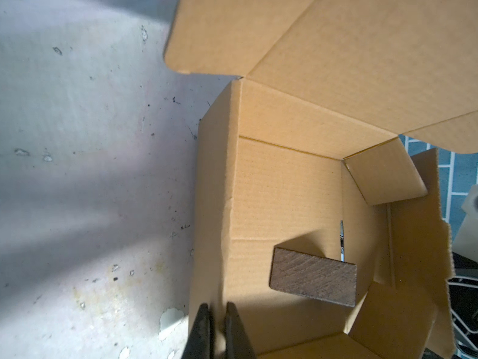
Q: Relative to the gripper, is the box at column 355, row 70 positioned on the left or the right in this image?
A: Right.
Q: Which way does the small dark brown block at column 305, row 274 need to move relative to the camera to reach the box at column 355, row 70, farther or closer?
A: Closer.
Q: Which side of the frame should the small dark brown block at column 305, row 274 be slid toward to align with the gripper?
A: Left.
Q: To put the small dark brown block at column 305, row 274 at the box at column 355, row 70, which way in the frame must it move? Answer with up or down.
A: Up.
